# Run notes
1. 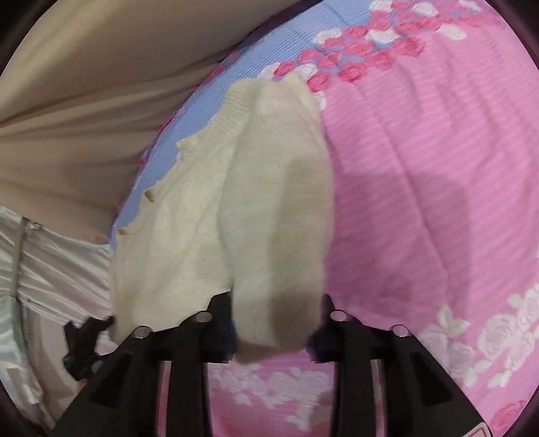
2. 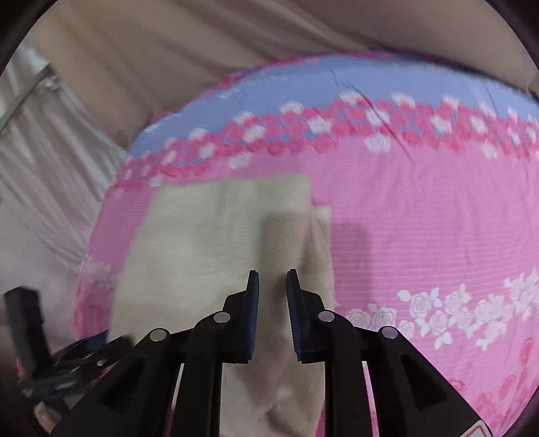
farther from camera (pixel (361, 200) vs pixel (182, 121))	pixel (182, 121)
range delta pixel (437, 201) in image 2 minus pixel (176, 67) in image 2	-22.1 centimeters
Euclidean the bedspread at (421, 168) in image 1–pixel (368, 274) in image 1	6.9 centimeters
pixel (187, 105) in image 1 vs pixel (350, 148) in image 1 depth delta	28.4 centimeters
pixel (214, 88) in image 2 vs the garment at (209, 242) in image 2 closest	the garment at (209, 242) in image 2
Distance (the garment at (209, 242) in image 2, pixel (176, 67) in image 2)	53.1 centimeters
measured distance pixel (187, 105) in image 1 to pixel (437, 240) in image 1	52.4 centimeters
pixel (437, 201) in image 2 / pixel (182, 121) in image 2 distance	58.1 centimeters
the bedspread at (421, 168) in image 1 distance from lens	9.2 centimeters
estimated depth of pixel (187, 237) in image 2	19.8 centimeters
